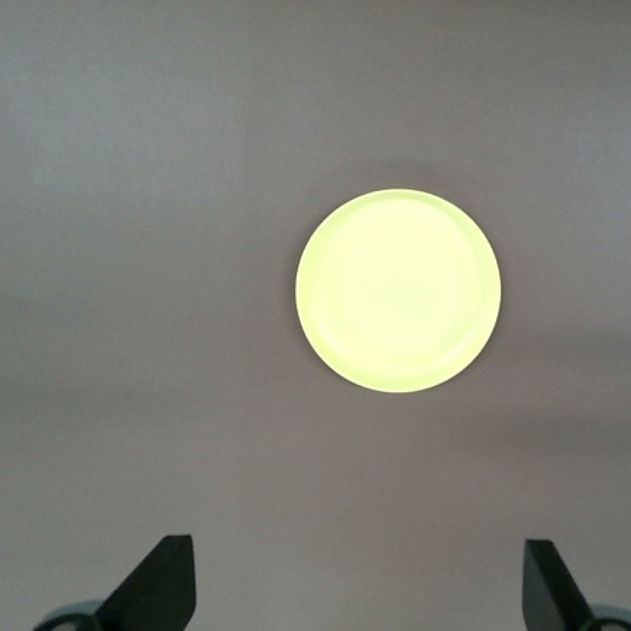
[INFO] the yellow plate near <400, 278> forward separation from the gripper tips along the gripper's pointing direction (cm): 36.5
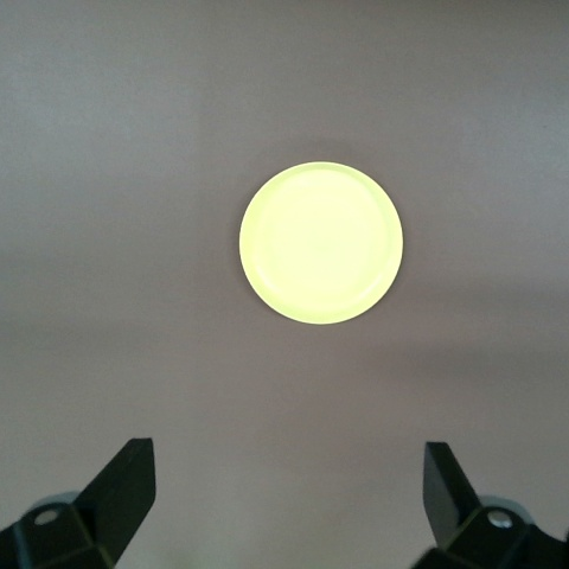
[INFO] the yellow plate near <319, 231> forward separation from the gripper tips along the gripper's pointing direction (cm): 37.9
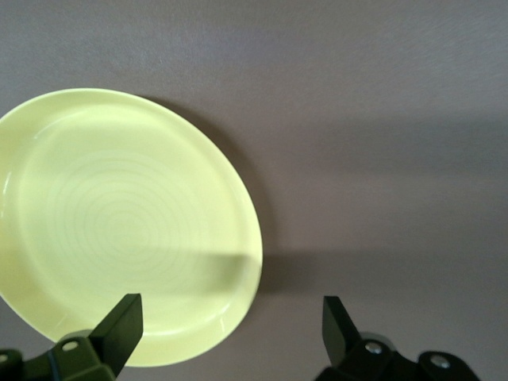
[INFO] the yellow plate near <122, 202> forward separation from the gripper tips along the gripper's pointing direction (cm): 3.4
